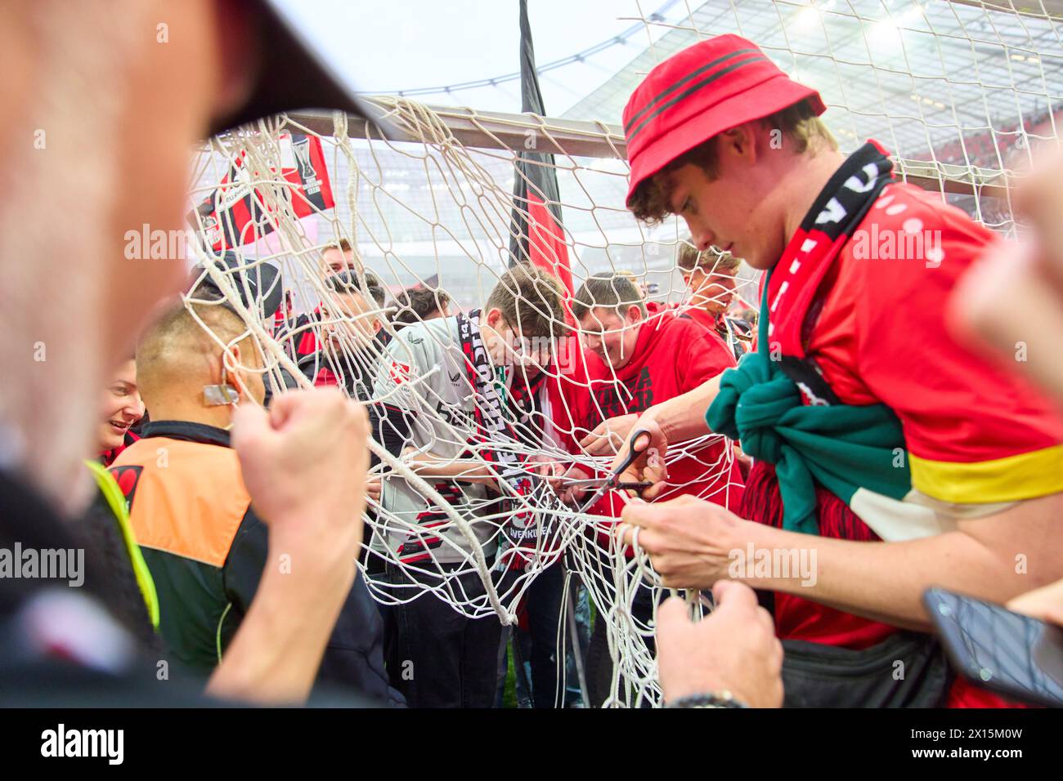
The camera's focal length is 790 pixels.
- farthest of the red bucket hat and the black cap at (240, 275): black cap
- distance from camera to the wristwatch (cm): 75.9
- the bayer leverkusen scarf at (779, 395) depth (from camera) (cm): 102.7
